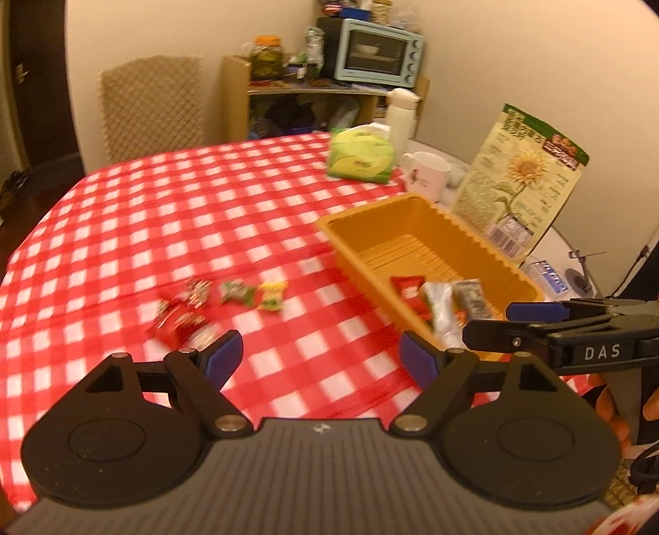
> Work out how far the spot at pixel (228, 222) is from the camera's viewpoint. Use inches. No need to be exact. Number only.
19
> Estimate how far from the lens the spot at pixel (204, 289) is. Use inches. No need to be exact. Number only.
14
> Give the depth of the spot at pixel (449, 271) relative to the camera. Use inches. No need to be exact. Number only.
18
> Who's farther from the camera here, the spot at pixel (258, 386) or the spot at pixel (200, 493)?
spot at pixel (258, 386)
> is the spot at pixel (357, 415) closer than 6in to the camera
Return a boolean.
false
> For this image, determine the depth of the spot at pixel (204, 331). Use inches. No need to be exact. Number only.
13
